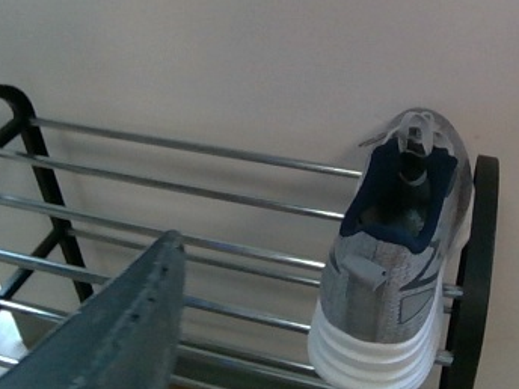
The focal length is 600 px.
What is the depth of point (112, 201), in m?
0.727
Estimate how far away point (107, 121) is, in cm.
64.3
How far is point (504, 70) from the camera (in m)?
0.508
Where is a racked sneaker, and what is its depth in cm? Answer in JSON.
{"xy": [396, 261], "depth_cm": 33.7}
